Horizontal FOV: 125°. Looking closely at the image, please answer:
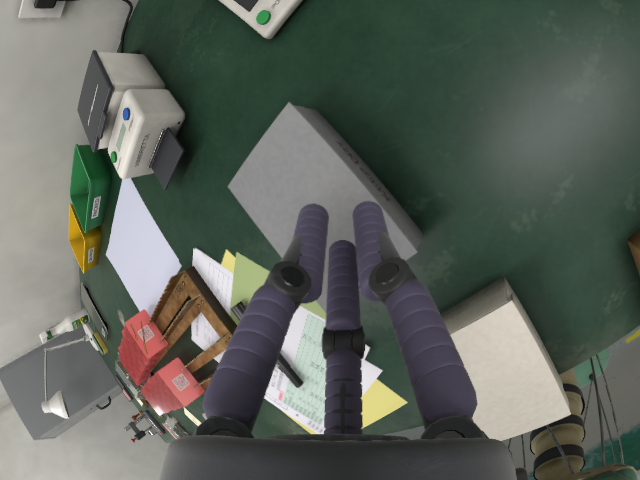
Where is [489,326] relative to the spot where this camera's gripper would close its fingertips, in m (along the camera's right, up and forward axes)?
(0.117, -0.064, 0.059)

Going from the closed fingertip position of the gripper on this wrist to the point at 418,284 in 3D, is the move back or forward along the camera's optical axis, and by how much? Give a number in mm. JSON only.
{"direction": "back", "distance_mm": 48}

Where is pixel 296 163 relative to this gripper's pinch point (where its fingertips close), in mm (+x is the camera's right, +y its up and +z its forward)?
(-28, 61, 96)

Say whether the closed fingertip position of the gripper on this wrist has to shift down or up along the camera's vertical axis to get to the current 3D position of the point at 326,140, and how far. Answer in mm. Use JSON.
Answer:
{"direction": "up", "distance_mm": 75}

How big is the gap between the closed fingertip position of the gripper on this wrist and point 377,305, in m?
0.175

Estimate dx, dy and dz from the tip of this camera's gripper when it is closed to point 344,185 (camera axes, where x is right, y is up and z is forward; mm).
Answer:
(8, 40, 83)

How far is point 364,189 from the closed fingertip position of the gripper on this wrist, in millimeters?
87

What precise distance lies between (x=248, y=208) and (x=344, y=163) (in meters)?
0.104

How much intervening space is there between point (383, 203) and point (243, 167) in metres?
0.128

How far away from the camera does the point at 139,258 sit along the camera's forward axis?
1.678 feet

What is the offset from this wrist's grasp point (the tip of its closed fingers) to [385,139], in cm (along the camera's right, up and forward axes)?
(4.5, 8.5, 10.3)

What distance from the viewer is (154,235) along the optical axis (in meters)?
0.452

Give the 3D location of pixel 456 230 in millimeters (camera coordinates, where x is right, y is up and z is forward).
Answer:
(113, 8, 227)

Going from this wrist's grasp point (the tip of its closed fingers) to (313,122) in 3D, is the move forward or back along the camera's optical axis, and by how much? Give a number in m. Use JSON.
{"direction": "forward", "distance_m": 0.087}

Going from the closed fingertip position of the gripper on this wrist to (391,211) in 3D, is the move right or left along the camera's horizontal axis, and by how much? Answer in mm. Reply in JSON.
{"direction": "right", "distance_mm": 43}

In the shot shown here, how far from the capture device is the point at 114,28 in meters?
0.361

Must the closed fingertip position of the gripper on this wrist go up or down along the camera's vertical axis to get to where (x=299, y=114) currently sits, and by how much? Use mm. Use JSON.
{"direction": "up", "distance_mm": 97}

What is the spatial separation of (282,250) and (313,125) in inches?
4.36

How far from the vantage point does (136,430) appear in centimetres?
93.3

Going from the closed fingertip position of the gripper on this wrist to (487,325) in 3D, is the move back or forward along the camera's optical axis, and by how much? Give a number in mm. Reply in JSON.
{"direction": "forward", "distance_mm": 59}
